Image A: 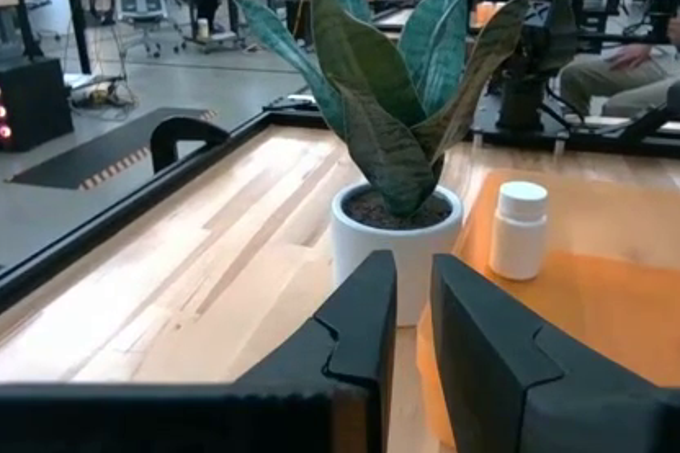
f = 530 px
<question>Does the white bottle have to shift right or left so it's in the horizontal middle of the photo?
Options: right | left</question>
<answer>left</answer>
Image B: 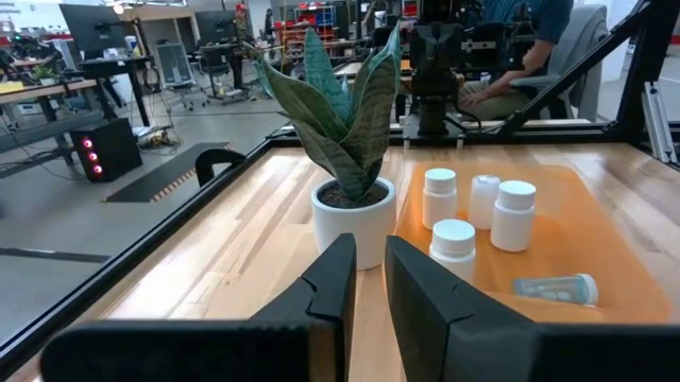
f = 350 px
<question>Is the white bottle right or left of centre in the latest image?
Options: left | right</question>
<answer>right</answer>
